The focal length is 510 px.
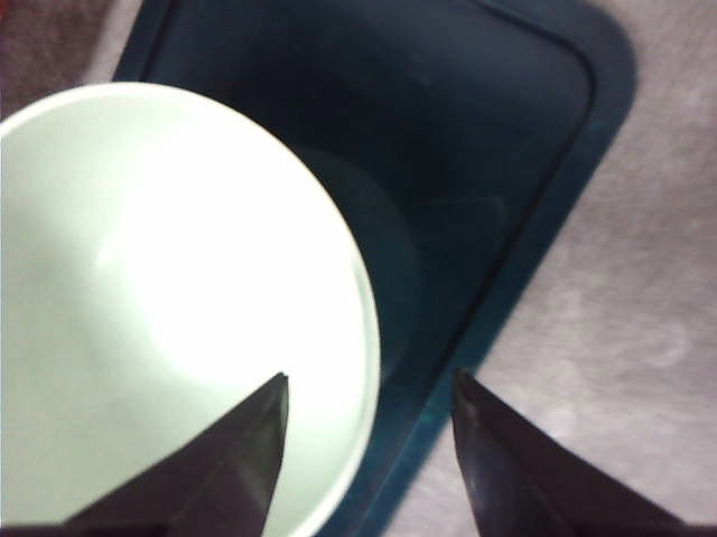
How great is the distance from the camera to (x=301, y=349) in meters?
0.173

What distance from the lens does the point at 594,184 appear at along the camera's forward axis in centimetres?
16.2

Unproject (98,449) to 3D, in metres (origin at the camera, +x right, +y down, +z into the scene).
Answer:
(-0.089, 0.060, 0.167)

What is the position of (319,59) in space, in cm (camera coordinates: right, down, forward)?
(-1.6, -6.9, 16.9)

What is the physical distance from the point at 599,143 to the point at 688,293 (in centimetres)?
5.6

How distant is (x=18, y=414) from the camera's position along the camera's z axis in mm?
154

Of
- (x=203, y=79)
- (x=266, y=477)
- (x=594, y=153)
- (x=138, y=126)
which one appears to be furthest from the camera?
(x=203, y=79)

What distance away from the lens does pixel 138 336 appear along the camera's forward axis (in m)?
0.180

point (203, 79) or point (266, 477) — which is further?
point (203, 79)

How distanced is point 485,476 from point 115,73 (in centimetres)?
17.8

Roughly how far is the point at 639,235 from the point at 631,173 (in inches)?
0.77

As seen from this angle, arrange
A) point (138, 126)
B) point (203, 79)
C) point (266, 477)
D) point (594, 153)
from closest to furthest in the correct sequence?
point (266, 477) < point (138, 126) < point (594, 153) < point (203, 79)

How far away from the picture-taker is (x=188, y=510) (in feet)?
0.230

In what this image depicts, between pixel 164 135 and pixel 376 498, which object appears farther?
pixel 376 498

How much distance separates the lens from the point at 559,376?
6.68 inches

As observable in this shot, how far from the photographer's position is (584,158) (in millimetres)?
155

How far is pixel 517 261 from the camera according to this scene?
164 millimetres

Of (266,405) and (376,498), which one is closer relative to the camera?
(266,405)

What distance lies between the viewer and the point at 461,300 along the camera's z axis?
169mm

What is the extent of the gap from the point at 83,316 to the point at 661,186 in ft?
0.625

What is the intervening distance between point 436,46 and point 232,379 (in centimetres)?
13.3

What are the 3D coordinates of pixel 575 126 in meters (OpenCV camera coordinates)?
(0.064, -0.043, 0.156)

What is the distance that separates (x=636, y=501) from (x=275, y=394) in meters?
0.070
